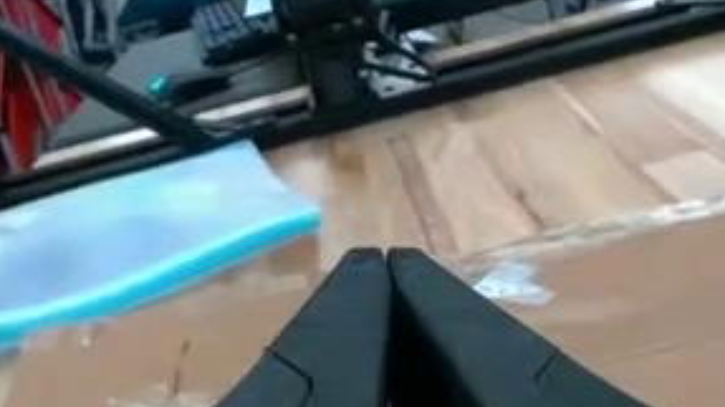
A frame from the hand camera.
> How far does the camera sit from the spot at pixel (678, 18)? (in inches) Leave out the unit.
30.5
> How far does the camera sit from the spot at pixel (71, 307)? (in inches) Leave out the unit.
20.8
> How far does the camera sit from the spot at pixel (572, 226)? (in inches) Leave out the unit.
19.3
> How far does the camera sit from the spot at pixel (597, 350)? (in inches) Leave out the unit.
15.1
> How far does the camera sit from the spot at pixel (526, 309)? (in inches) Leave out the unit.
16.7
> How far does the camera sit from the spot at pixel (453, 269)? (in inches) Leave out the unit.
18.6
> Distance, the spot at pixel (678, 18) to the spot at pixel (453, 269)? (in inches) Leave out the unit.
17.3
